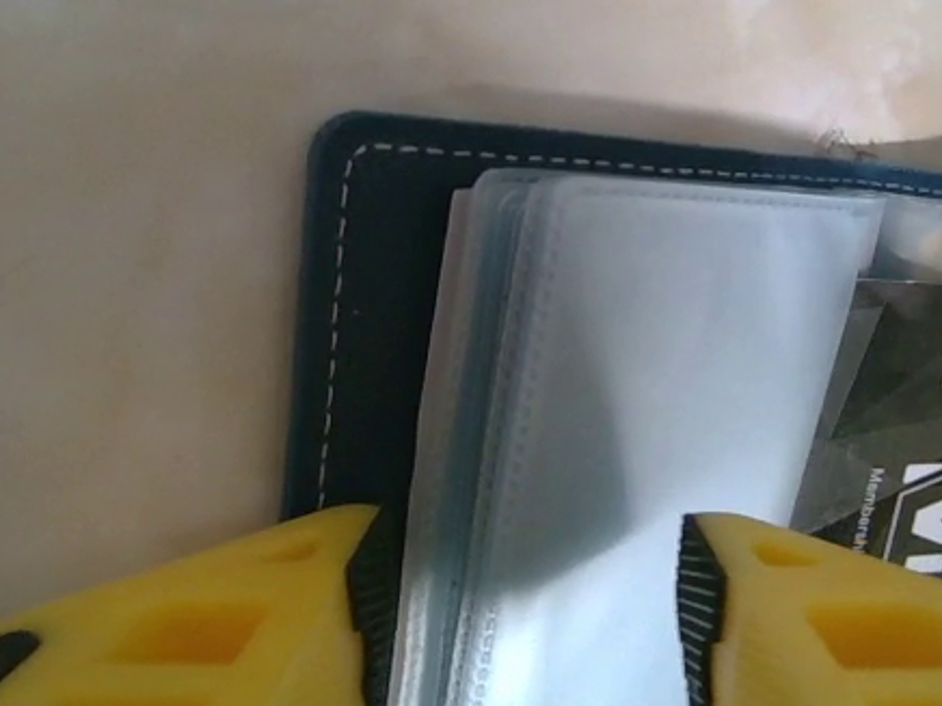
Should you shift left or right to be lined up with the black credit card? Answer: right
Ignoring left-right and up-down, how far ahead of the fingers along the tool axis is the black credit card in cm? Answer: 3.2 centimeters
